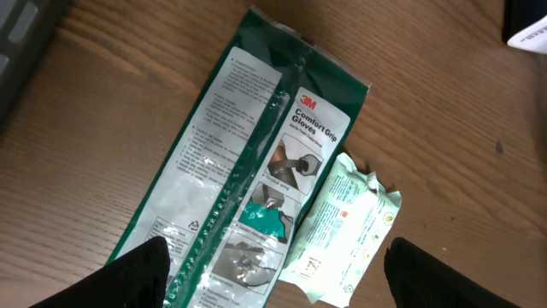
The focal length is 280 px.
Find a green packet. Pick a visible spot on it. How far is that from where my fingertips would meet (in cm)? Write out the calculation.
Where the fingertips would meet: at (272, 252), depth ≈ 9.5 cm
Green packet: at (242, 174), depth ≈ 23.9 cm
Forward = object depth - fingertip depth = 23.9 - 9.5 = 14.4 cm
Right of the fingertips ≈ -2.7 cm
Down from the fingertips ≈ -1.6 cm
Distance = sqrt(forward^2 + right^2 + down^2) = sqrt(14.4^2 + (-2.7)^2 + (-1.6)^2) = 14.7 cm
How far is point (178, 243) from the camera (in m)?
0.23
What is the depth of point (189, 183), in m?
0.23
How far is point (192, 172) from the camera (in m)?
0.23
